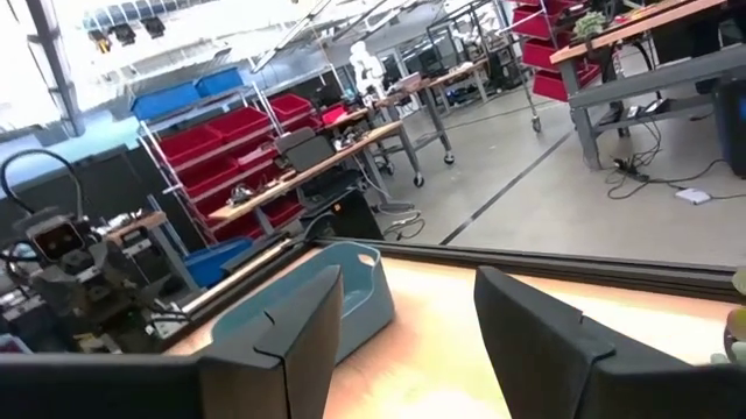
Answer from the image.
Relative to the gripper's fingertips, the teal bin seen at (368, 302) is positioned one centimetre left, eighteen centimetres down and twenty-five centimetres forward.
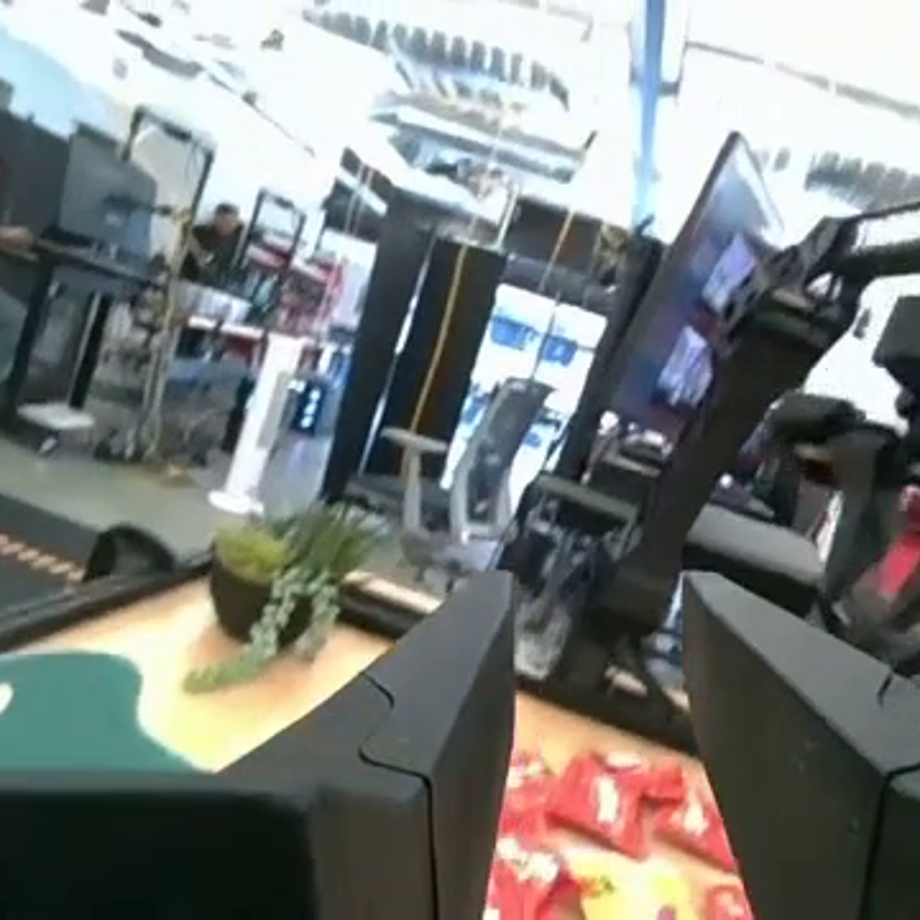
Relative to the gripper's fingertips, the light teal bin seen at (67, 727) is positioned twenty-three centimetres left, nineteen centimetres down and twenty-three centimetres forward.
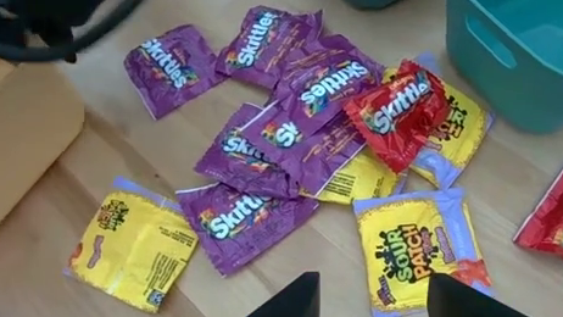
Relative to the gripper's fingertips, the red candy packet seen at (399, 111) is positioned three centimetres right, three centimetres up and seventeen centimetres forward.
